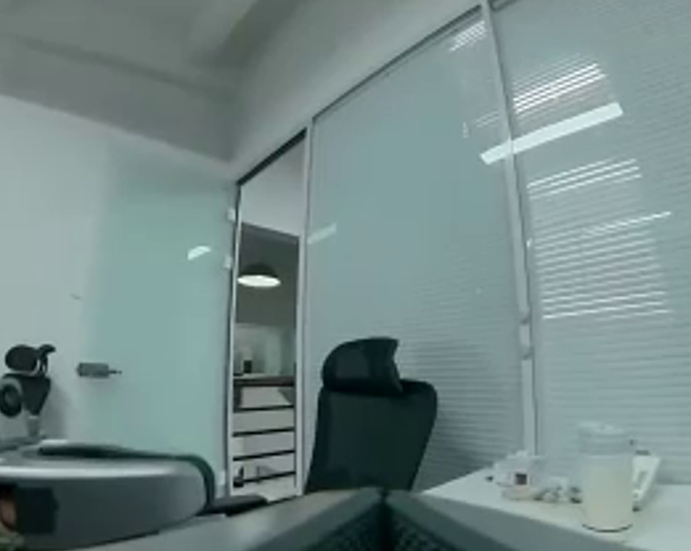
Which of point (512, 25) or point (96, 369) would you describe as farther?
point (96, 369)

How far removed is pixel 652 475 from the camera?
0.620m

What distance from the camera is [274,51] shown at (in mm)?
2729

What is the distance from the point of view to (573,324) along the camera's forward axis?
0.943 meters

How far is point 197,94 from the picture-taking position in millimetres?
2783

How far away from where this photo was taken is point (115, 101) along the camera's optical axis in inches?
94.29

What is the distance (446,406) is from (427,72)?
1283 millimetres

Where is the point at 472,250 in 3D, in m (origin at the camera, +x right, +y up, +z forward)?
(0.400, 0.082, 1.227)

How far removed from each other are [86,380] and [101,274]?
607 millimetres

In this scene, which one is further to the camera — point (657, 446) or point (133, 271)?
point (133, 271)

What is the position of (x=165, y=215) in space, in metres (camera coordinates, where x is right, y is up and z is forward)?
(-1.156, 0.385, 2.498)

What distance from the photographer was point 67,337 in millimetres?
2026

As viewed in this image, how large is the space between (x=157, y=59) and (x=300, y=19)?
1.057 m

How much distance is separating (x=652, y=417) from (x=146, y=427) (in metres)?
2.455

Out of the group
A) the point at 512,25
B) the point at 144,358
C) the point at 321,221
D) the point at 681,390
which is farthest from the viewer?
the point at 144,358

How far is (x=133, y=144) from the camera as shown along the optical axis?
8.012 feet

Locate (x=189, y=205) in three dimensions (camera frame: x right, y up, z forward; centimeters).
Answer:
(-104.1, 46.8, 261.1)

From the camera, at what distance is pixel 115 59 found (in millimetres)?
2425

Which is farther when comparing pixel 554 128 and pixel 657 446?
pixel 554 128

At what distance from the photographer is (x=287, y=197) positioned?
2.827 meters

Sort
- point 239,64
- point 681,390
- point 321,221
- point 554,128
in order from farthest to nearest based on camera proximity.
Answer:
point 239,64, point 321,221, point 554,128, point 681,390

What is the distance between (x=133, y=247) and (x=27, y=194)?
69.0cm

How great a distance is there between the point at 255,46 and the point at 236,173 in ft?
3.559
